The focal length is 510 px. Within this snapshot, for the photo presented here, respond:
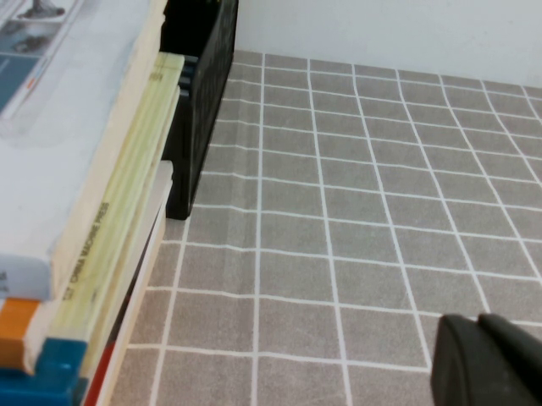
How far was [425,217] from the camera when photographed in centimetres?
39.1

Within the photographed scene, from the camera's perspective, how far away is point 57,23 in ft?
0.660

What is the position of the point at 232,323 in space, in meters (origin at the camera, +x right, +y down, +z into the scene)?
(-0.021, 0.062, 0.291)

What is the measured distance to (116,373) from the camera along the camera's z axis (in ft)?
0.823

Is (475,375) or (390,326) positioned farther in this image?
(390,326)

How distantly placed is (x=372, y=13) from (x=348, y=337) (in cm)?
38.6

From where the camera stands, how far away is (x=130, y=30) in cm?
20.1

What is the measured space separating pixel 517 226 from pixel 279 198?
7.26 inches

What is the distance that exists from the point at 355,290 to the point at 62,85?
21.5 cm

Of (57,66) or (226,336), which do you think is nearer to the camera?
(57,66)

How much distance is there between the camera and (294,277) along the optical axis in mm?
324

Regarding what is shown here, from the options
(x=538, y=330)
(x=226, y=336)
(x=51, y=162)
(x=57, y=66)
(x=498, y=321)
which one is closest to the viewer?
(x=498, y=321)

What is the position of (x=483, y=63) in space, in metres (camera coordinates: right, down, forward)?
(0.243, -0.171, 0.586)

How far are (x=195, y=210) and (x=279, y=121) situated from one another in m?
0.150

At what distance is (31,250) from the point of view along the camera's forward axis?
124mm

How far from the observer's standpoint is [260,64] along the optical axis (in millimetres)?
551

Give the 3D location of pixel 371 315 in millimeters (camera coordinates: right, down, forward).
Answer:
(62, 61, 310)

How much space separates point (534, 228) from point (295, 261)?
0.653 feet

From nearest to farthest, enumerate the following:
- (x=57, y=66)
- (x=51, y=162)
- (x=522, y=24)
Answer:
1. (x=51, y=162)
2. (x=57, y=66)
3. (x=522, y=24)

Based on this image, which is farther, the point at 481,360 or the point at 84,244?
the point at 84,244

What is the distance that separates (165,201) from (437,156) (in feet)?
0.880

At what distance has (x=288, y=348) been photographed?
0.284 m

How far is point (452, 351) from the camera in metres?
0.104
